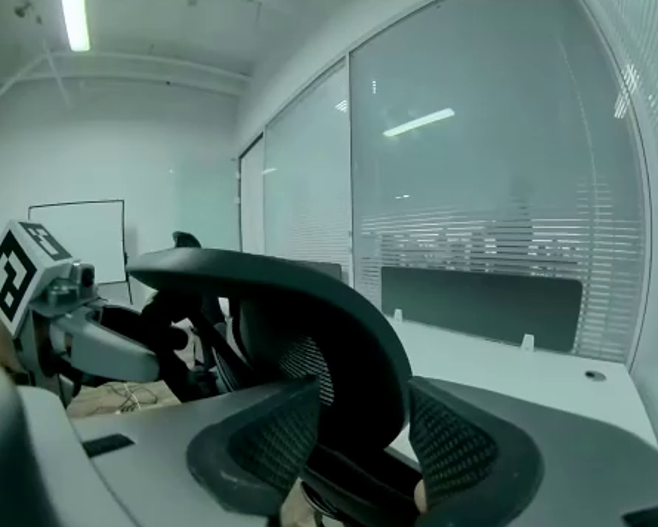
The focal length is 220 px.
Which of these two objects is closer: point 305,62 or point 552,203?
point 552,203

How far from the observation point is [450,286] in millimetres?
818

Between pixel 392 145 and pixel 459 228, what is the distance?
1.769 feet

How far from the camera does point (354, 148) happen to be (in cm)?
120.6

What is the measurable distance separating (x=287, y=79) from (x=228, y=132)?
155.5 cm

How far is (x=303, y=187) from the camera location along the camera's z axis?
164.6 cm

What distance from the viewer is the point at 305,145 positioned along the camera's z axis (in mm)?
1610

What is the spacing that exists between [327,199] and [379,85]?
2.450ft

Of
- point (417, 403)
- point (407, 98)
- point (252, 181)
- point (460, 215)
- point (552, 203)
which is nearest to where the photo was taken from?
point (417, 403)

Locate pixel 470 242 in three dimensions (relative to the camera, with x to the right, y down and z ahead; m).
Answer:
(0.542, -0.085, 0.752)

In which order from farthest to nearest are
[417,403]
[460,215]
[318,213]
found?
1. [318,213]
2. [460,215]
3. [417,403]

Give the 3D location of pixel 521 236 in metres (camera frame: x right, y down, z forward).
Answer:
(0.658, -0.099, 0.603)

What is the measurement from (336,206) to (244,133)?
7.152ft

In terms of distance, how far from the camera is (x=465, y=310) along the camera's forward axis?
0.774 m

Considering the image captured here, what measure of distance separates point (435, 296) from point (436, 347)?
23.5 centimetres

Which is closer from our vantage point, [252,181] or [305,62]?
[305,62]

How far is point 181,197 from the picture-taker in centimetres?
268.0

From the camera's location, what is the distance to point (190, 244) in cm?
107.0

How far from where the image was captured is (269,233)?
2166 mm

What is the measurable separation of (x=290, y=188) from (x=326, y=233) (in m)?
0.620

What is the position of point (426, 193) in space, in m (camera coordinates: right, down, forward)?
(0.418, -0.309, 0.887)

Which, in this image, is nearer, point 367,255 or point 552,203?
point 552,203

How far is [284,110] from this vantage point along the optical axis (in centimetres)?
184.2
